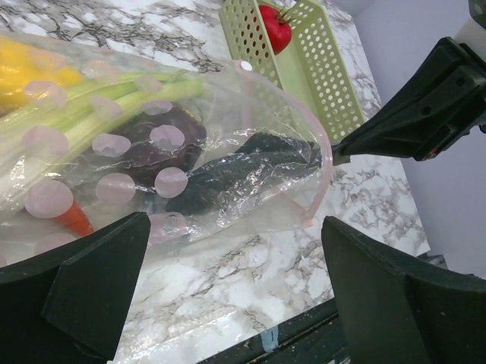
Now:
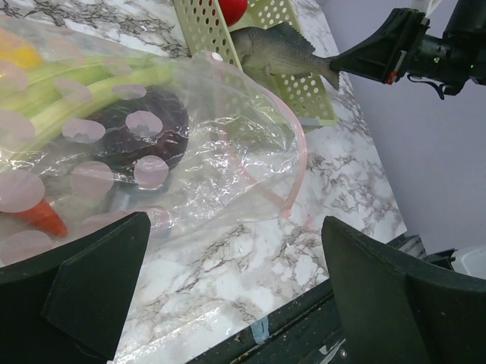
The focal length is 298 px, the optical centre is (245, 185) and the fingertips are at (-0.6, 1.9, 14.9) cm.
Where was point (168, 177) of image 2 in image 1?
[188, 187]
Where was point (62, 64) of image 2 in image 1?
[98, 82]
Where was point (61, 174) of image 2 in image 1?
[90, 184]
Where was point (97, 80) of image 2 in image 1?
[128, 97]
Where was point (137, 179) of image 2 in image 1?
[158, 189]
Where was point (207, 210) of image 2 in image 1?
[224, 218]
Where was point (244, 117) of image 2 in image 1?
[267, 128]
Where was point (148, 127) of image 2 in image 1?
[170, 141]
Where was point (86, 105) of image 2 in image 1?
[116, 120]
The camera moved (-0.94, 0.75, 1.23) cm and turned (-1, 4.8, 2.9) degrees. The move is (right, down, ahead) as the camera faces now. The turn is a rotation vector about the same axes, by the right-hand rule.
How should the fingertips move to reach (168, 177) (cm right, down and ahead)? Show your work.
In image 1: (188, 187)
Lens distortion: small
Corrected for the turn = (188, 187) rotated by (1, -4.8, -2.9) degrees = (162, 185)
Disparity in y = 185 − 177 = 8 px, too small to triangulate
Depth ≈ 23.0 cm
Right of the camera = (x − centre x) × depth / focal length = (168 − 245) × 23.0 / 298 = -5.9 cm
Down from the camera = (y − centre y) × depth / focal length = (177 − 185) × 23.0 / 298 = -0.6 cm
Offset = (right, down, depth) − fingertips = (-5.9, -0.6, 23.0) − (-0.6, 1.9, 14.9) = (-5.3, -2.5, 8.1) cm
Between the fingers? no
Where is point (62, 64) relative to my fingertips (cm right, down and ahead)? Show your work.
In image 1: (98, 82)
Lens distortion: small
Corrected for the turn = (98, 82) rotated by (1, -4.8, -2.9) degrees = (59, 80)
Disparity in y = 80 − 64 = 16 px
Pixels from centre = 80 − 185 = -105 px
Depth = (focal length × move down − pixels from centre × move ahead) / disparity = (298 × 0.75 − (-105) × 1.23) / 16 = (223.5 − (-129.15)) / 16 = 352.65 / 16 = 22.0 cm
Right of the camera ≈ -13.6 cm
Down from the camera ≈ -9.1 cm
Offset = (right, down, depth) − fingertips = (-13.6, -9.1, 22.0) − (-0.6, 1.9, 14.9) = (-13.0, -11.0, 7.1) cm
Between the fingers? no
